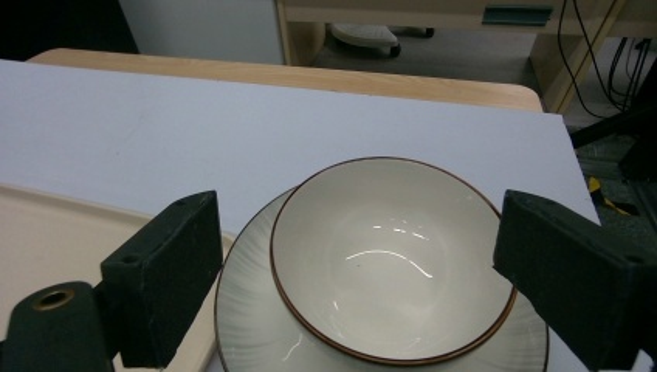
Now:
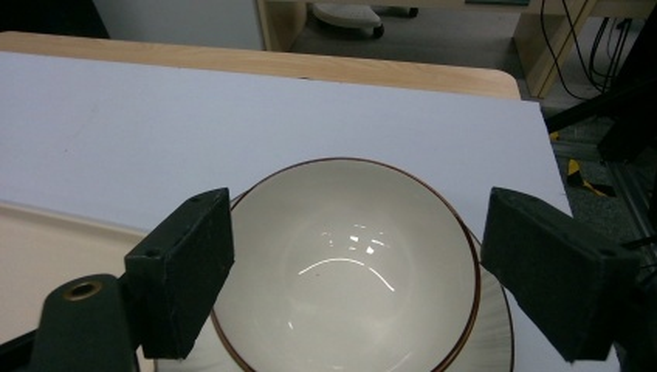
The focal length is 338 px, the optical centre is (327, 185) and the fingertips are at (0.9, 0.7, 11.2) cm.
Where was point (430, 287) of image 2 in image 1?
[468, 275]
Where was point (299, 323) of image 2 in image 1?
[344, 306]
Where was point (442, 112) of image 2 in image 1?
[468, 123]
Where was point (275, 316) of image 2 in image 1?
[322, 298]
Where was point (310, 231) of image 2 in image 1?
[352, 225]
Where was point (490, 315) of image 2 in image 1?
[523, 305]
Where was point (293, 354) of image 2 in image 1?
[340, 332]
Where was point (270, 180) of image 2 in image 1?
[319, 176]
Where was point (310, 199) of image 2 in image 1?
[355, 194]
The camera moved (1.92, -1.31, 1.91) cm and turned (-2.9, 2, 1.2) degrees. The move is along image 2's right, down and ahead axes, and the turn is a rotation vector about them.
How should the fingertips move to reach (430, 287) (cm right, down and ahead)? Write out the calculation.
Match in image 1: (468, 275)
Lens distortion: small
Corrected for the turn = (468, 275) rotated by (2.9, -2, -1.2) degrees = (454, 253)
Shift in y = 253 - 287 = -34 px
Pixels from centre = 253 - 185 = 68 px
Depth = (focal length * move down - pixels from centre * move ahead) / shift = (338 * (-1.31) - 68 * 1.91) / (-34) = (-442.78 - 129.88) / (-34) = -572.66 / (-34) = 16.8 cm
Right of the camera = (x - centre x) * depth / focal length = (430 - 327) * 16.8 / 338 = 5.1 cm
Down from the camera = (y - centre y) * depth / focal length = (287 - 185) * 16.8 / 338 = 5.1 cm
Offset = (right, down, depth) - fingertips = (5.1, 5.1, 16.8) - (0.9, 0.7, 11.2) = (4.2, 4.4, 5.6) cm
Would the fingertips close on that exact spot? no
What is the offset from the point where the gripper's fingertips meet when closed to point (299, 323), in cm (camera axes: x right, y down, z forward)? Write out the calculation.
Match in image 1: (344, 306)
Lens distortion: small
Corrected for the turn = (344, 306) rotated by (2.9, -2, -1.2) degrees = (334, 287)
Shift in y = 287 - 323 = -36 px
Pixels from centre = 287 - 185 = 102 px
Depth = (focal length * move down - pixels from centre * move ahead) / shift = (338 * (-1.31) - 102 * 1.91) / (-36) = (-442.78 - 194.82) / (-36) = -637.6 / (-36) = 17.7 cm
Right of the camera = (x - centre x) * depth / focal length = (299 - 327) * 17.7 / 338 = -1.5 cm
Down from the camera = (y - centre y) * depth / focal length = (323 - 185) * 17.7 / 338 = 7.2 cm
Offset = (right, down, depth) - fingertips = (-1.5, 7.2, 17.7) - (0.9, 0.7, 11.2) = (-2.4, 6.5, 6.5) cm
Would the fingertips close on that exact spot? no
